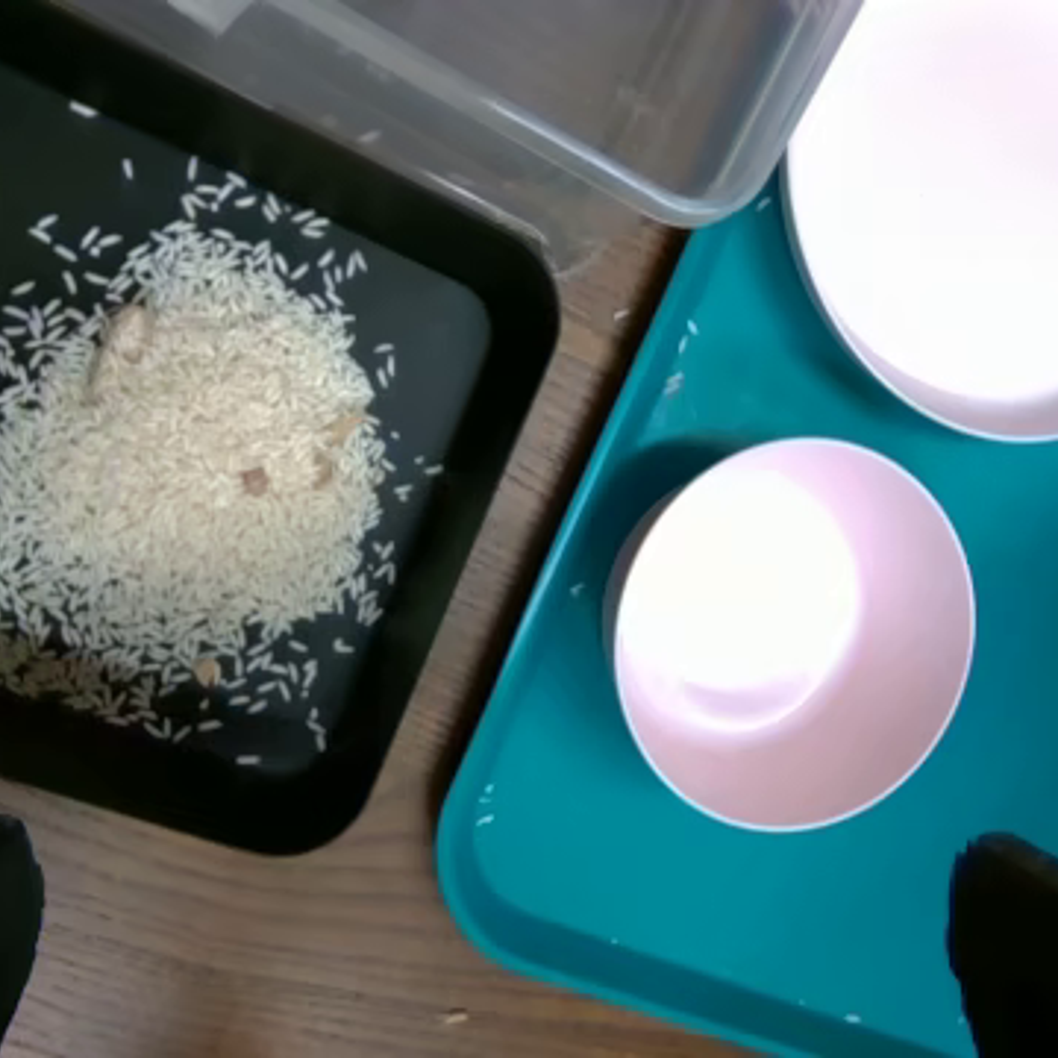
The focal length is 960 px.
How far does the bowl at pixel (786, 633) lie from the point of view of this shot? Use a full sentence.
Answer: The distance between the camera and the bowl at pixel (786, 633) comes out to 0.326 metres.
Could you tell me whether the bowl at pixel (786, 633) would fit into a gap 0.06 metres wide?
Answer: No.
